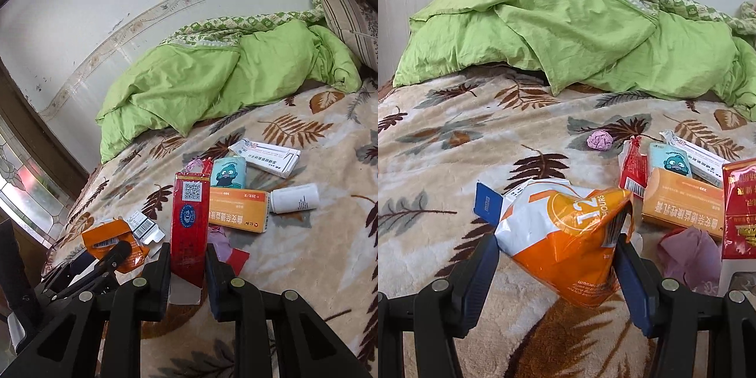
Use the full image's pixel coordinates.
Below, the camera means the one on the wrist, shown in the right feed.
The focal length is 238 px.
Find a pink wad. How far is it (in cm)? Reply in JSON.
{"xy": [600, 139], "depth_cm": 31.0}
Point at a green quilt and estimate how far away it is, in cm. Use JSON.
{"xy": [580, 35], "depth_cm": 42.9}
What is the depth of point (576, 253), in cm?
8.7
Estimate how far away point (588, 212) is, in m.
0.10
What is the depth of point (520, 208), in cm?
10.5
